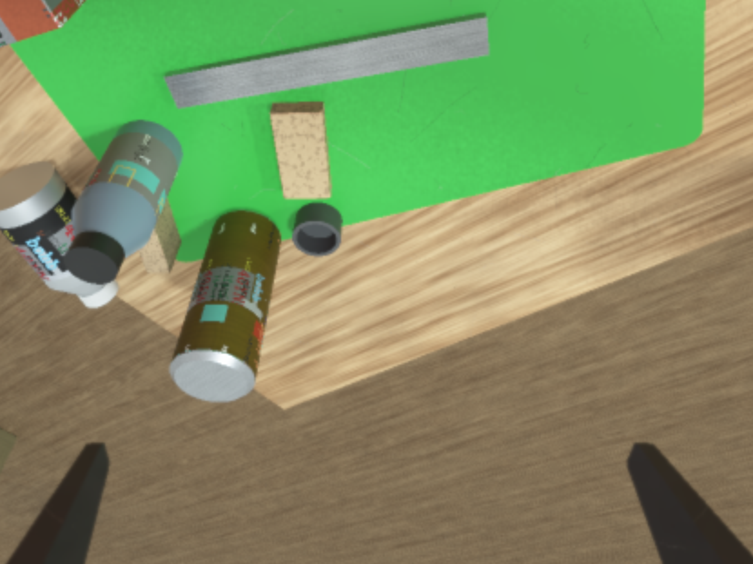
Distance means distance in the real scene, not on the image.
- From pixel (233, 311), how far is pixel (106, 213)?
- 9.7 cm
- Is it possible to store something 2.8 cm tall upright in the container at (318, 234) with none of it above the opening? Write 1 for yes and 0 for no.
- 0
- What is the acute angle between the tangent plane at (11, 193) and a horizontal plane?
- 90°
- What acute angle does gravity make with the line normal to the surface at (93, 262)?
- 0°
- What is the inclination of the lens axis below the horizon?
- 42°
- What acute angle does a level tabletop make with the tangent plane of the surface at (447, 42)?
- 0°
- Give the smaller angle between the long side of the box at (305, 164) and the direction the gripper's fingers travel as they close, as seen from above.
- 85°
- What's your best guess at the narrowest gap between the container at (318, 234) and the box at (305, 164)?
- 1.5 cm
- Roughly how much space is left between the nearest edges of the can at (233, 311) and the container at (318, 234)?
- 1.3 cm
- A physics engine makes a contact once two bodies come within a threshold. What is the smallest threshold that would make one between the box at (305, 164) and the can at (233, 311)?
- 3.0 cm
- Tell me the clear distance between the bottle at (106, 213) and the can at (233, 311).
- 4.8 cm
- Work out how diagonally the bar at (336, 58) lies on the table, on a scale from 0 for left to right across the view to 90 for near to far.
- 10°
